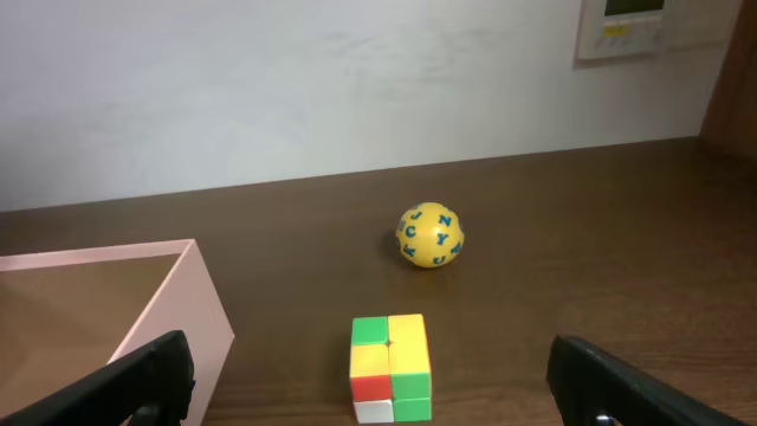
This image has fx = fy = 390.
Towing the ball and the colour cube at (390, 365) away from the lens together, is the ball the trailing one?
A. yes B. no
B
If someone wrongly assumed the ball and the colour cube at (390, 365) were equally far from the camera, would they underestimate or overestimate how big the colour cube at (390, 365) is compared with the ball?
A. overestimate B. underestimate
A
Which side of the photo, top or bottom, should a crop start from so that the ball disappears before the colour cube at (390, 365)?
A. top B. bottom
A
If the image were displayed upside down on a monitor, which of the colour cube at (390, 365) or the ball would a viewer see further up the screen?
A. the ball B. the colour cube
B
